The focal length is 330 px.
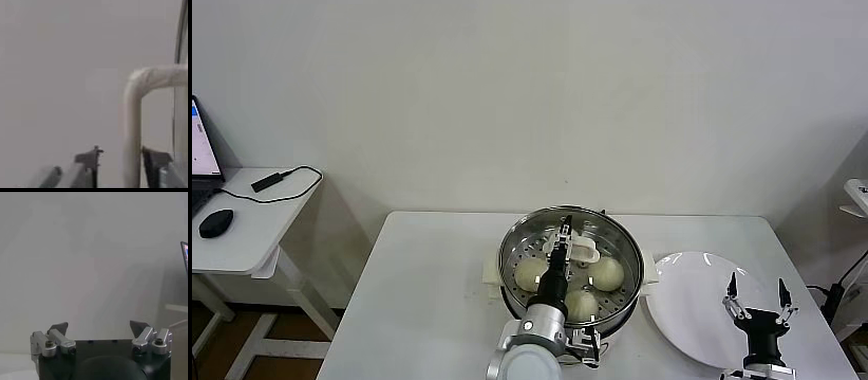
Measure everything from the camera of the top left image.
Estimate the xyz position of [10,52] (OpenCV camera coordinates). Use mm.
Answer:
(-132, -66, 530)

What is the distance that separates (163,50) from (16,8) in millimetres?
252

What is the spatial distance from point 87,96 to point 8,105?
0.405ft

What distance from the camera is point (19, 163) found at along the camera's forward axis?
1.661ft

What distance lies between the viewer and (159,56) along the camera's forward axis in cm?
54.2

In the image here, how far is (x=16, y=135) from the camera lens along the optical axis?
510 millimetres

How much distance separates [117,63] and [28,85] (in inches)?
5.71

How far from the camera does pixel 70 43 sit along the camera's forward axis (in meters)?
0.541

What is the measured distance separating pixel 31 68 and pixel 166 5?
249mm

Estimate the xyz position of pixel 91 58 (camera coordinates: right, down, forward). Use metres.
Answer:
(-0.003, -0.057, 0.538)

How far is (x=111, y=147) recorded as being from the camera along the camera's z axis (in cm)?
51.7

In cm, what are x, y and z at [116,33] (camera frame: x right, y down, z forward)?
(3.7, -10.0, 54.6)

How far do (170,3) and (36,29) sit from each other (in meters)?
0.230

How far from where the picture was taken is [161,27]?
55.1 centimetres

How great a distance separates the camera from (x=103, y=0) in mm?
556

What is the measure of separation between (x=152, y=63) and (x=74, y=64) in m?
0.126

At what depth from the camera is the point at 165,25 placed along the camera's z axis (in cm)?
55.3

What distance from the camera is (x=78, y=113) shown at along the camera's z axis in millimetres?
519
